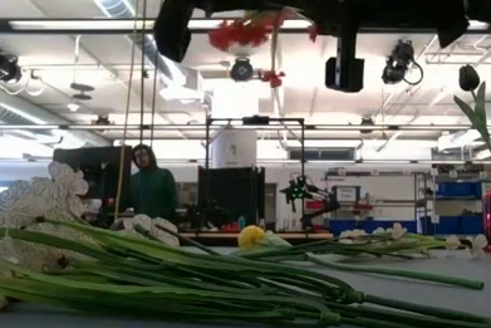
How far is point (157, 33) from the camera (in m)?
0.361
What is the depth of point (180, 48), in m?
0.372
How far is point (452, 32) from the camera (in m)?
0.438
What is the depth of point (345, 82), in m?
0.407
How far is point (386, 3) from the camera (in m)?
0.397
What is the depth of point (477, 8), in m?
0.435
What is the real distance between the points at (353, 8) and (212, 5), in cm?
13.9
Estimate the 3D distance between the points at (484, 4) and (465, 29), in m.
0.031
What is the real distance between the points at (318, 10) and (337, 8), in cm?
1.8
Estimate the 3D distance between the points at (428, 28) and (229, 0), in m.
0.215
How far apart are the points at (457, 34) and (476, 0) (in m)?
0.038
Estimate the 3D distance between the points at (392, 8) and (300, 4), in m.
0.093
